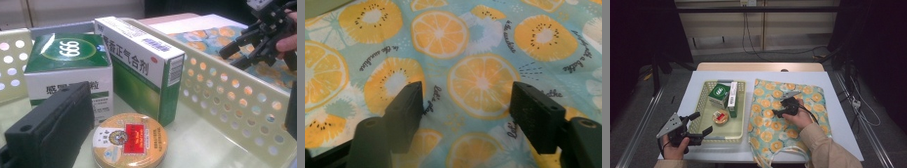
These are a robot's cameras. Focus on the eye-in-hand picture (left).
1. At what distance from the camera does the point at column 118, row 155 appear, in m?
0.189
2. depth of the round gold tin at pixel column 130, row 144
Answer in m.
0.199
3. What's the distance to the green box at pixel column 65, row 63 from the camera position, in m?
0.207
